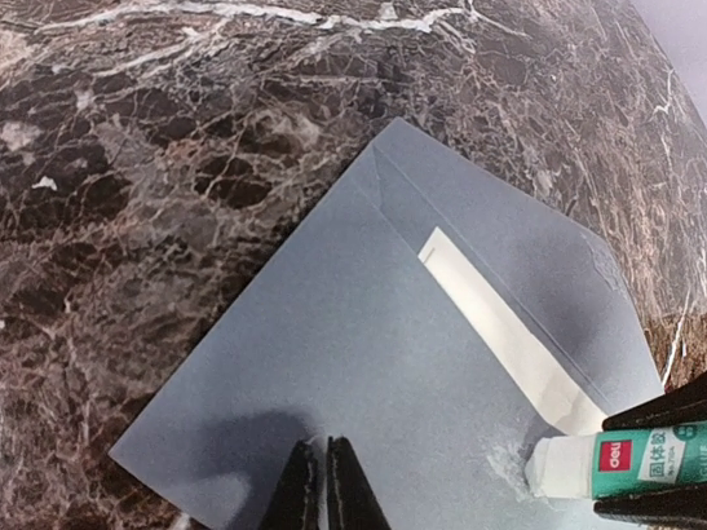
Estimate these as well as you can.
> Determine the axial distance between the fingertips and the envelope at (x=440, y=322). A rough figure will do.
4cm in the pointing direction.
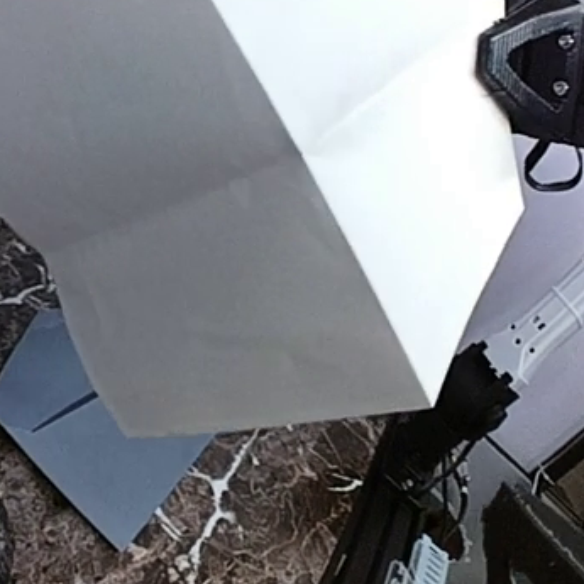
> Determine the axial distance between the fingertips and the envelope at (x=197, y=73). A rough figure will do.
9cm in the pointing direction.
